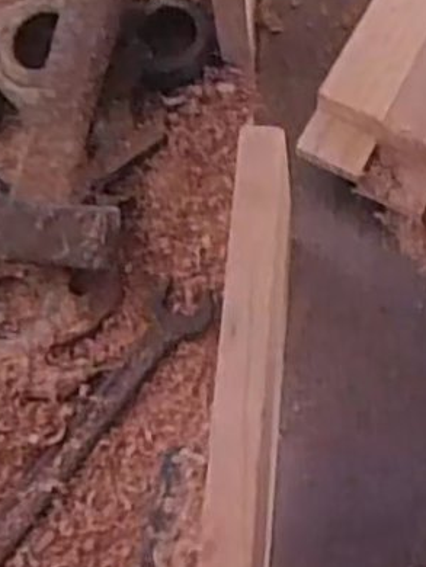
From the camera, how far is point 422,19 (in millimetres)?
490

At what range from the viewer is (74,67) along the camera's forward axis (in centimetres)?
47.4

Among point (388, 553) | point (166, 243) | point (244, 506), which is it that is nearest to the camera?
point (244, 506)

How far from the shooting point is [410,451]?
1.542 ft

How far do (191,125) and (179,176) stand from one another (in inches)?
1.25

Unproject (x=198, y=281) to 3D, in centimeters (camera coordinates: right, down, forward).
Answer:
(-0.8, -0.2, 49.8)

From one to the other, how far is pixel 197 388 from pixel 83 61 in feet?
0.58

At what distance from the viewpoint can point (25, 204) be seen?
0.48 metres

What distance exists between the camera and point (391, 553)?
45.3 cm

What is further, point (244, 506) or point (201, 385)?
point (201, 385)

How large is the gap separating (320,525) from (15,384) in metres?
0.17

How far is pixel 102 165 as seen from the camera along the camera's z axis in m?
0.52

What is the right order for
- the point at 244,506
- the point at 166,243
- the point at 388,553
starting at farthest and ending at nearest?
the point at 166,243
the point at 388,553
the point at 244,506

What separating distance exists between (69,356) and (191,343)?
63 millimetres

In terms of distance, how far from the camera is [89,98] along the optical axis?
1.575 feet

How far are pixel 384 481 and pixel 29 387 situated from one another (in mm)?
183

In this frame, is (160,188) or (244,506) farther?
(160,188)

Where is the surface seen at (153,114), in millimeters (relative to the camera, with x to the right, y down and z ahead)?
(-33, -95, 521)

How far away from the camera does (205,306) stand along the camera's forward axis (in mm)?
494

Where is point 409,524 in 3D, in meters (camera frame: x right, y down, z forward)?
(0.095, 0.115, 0.457)

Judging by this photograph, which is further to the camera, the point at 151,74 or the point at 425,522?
the point at 151,74

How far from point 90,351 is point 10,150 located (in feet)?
0.41

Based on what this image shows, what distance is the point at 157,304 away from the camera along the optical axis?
495mm
